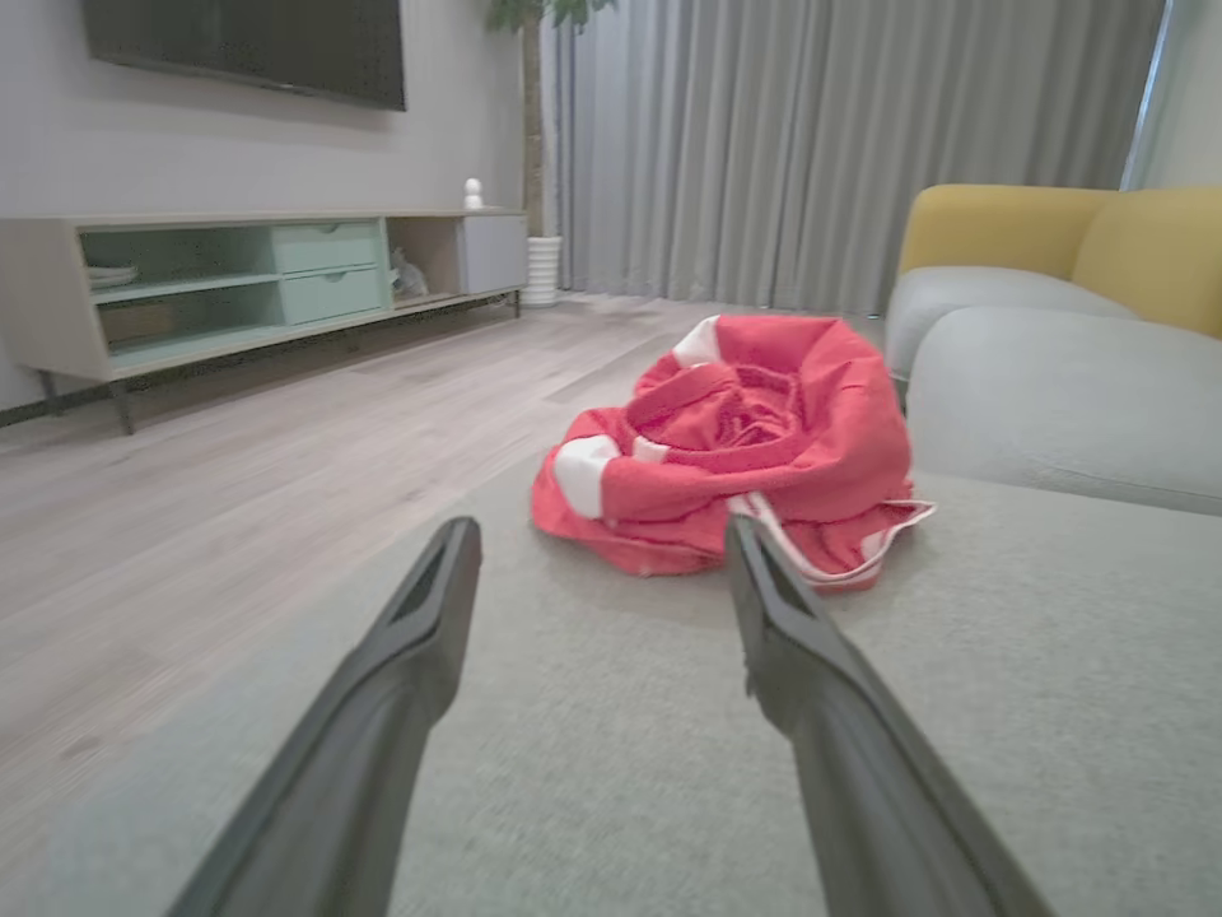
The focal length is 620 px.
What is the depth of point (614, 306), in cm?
342.4
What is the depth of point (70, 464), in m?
1.364
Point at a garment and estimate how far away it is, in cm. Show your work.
Position in the image: (732, 440)
Opposite edges: (566, 432), (910, 461)
Size in the image = sqrt((910 - 566)^2 + (461 - 432)^2) = 345 px
True size ≈ 19.0 cm
Depth = focal length * true size / size in the image = 620 * 19.0 / 345 = 34.1 cm
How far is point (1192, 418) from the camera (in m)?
0.648
